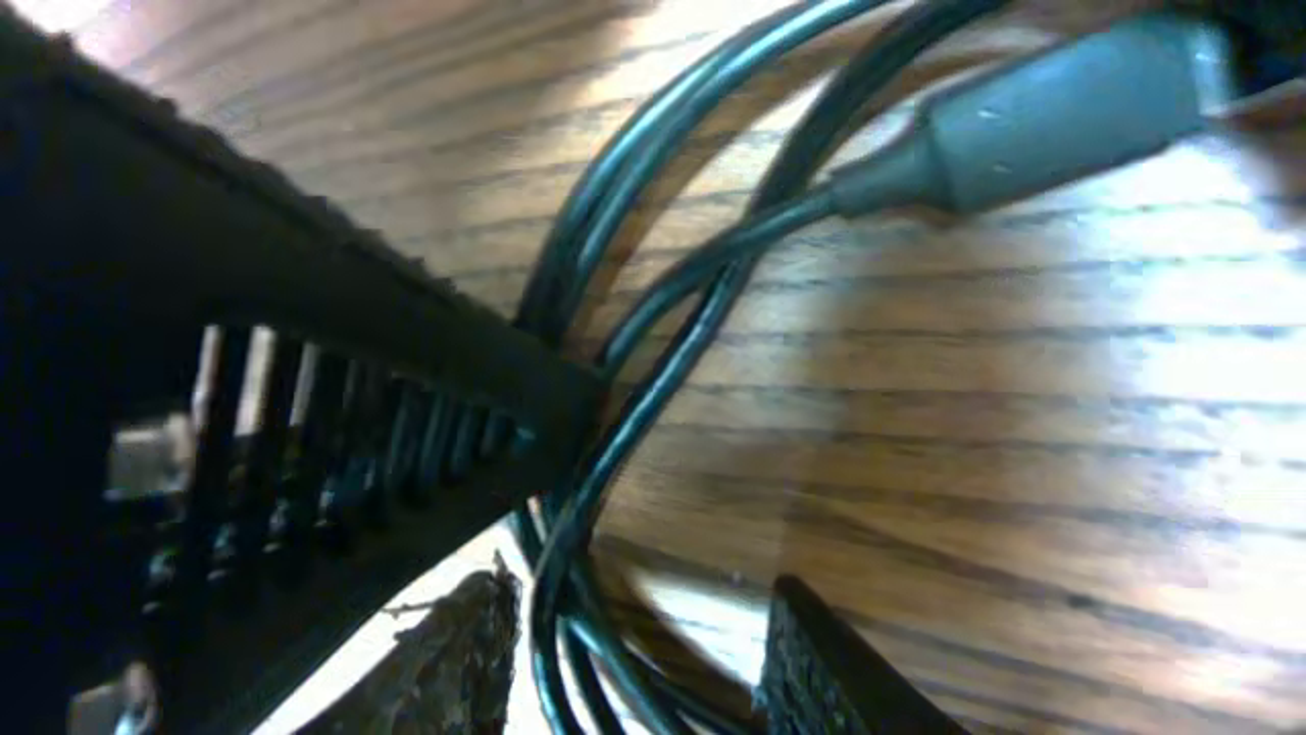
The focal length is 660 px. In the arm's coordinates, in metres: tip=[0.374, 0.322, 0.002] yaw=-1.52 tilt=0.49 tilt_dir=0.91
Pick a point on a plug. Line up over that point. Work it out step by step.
Plug: at (1082, 109)
Going straight down, the gripper lands at: (672, 577)
Error right in the picture ≈ 0.050 m
Error up in the picture ≈ 0.066 m
Picture right, in the arm's axes = (cos(yaw), sin(yaw)) = (cos(-1.52), sin(-1.52)) = (0.051, -0.999)
Picture up, in the arm's axes = (-sin(yaw), cos(yaw)) = (0.999, 0.051)
Move = error right × picture right + error up × picture up = 0.050 × (0.051, -0.999) + 0.066 × (0.999, 0.051) = (0.068, -0.047) m
New position = tip + move = (0.374, 0.322) + (0.068, -0.047) = (0.442, 0.275) m
Distance to move = √(0.068² + (-0.047)²) = 0.083 m
Lined up to begin with (within 0.02 m)? 0.083 ≥ 0.02, so no
